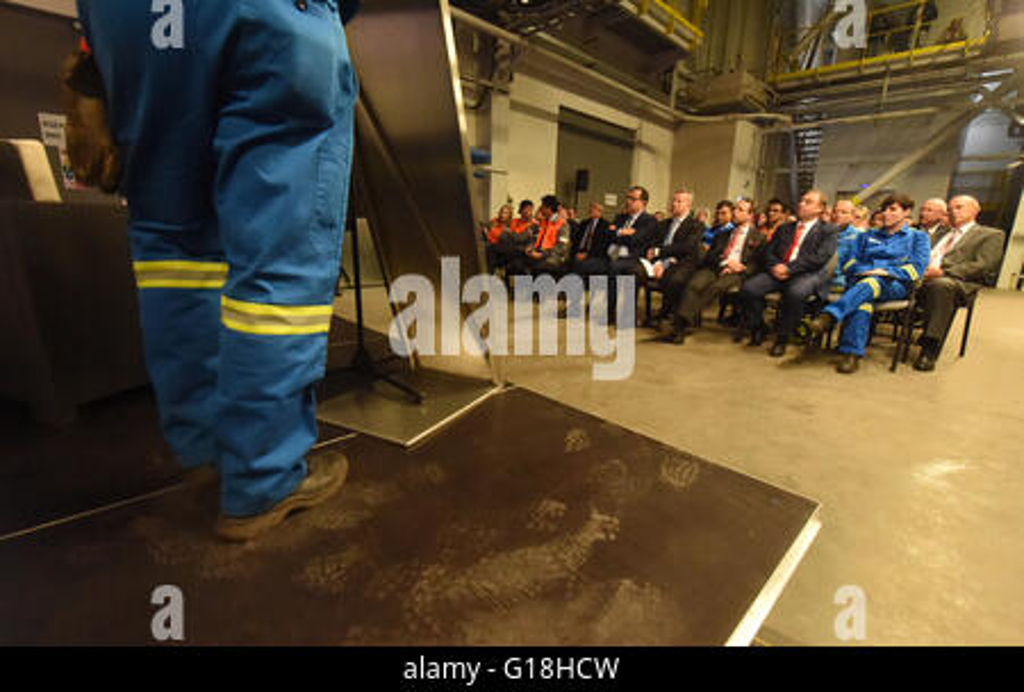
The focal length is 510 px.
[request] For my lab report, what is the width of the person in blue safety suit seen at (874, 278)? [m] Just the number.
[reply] 0.53
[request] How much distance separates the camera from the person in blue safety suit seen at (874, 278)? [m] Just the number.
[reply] 3.82
